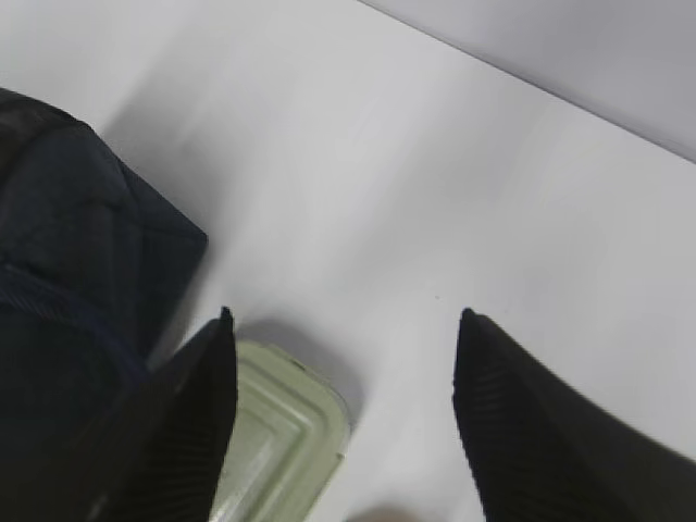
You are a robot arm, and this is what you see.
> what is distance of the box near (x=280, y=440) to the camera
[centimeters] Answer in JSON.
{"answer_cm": 31.4}
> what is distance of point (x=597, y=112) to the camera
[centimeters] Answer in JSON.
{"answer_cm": 41.1}
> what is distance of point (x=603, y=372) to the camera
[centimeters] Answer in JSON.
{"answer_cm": 37.0}
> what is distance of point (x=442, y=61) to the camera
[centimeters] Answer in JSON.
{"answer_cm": 42.0}
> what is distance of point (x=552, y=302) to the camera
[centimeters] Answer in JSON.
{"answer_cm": 38.0}
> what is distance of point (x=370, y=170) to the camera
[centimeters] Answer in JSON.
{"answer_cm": 40.7}
